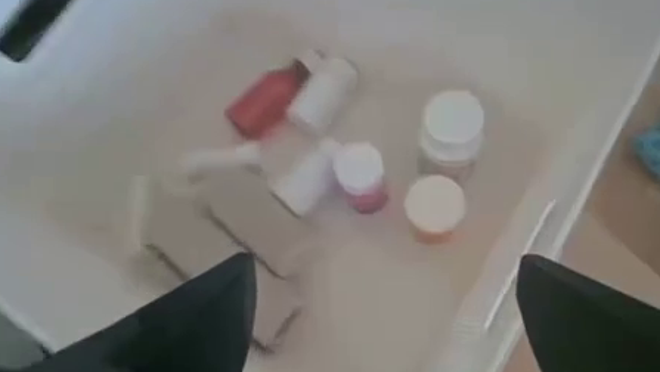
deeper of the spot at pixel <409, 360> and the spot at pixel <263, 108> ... The spot at pixel <263, 108>.
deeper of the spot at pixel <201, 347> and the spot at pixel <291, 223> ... The spot at pixel <291, 223>.
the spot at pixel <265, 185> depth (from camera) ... 0.439 metres.
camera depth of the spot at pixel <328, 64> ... 0.467 metres.
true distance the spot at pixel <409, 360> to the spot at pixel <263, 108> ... 0.268 metres.
